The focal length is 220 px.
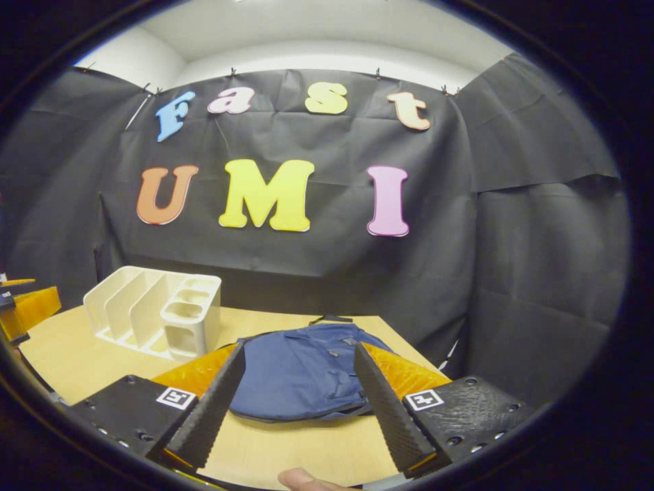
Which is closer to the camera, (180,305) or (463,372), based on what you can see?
(180,305)

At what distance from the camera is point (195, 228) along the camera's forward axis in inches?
30.67

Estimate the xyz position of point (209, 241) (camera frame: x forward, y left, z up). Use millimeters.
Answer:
(781, 449, 29)

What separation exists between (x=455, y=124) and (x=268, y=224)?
1046 mm

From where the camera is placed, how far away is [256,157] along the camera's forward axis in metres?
0.81

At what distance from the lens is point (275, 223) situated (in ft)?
2.64

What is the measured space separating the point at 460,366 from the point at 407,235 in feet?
2.26

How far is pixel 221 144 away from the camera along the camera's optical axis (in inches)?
32.11

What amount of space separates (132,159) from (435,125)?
1.49 metres

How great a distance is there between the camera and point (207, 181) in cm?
80.1

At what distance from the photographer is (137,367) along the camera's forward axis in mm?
289

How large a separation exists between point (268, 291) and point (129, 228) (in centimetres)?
73.3

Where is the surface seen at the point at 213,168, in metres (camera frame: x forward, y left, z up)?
(0.807, 0.459, 0.381)

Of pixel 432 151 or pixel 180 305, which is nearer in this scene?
pixel 180 305

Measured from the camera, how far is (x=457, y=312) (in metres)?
0.80

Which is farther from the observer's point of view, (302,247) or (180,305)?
(302,247)

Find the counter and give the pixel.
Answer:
[288,450]

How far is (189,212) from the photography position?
30.74 inches

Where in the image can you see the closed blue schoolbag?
(302,372)
